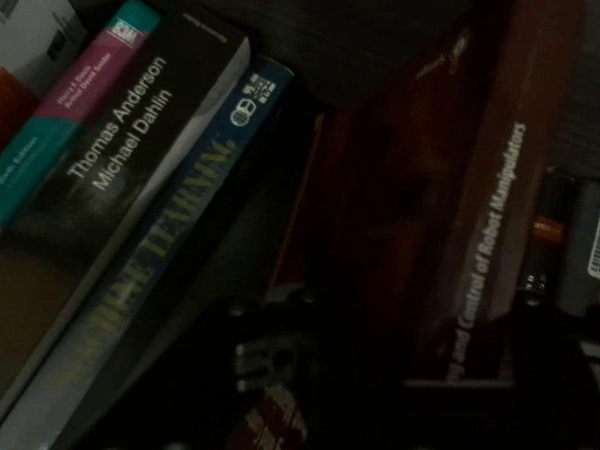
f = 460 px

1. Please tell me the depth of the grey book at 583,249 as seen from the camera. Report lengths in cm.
23.5
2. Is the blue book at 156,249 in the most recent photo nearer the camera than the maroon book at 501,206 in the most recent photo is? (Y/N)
N
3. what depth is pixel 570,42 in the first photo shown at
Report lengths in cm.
11.5
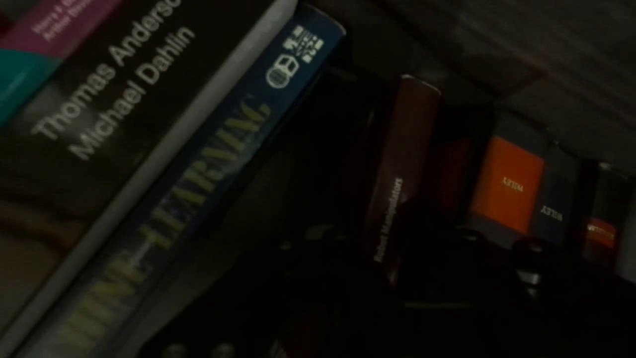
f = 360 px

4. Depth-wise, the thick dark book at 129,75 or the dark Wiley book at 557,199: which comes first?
thick dark book
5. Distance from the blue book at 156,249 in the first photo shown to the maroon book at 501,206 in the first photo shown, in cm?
14.5
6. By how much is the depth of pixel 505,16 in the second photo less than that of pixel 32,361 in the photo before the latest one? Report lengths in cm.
5.5
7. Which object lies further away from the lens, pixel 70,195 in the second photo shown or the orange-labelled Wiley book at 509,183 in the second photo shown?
orange-labelled Wiley book at 509,183 in the second photo shown
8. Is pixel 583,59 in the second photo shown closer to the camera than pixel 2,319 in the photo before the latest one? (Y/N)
Y
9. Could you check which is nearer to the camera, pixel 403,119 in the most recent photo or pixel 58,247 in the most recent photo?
pixel 58,247 in the most recent photo
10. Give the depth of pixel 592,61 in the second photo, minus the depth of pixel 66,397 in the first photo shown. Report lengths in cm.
-5.7
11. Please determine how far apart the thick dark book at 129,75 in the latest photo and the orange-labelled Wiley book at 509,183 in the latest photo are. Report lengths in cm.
14.7
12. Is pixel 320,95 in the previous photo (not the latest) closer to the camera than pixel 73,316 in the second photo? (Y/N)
N
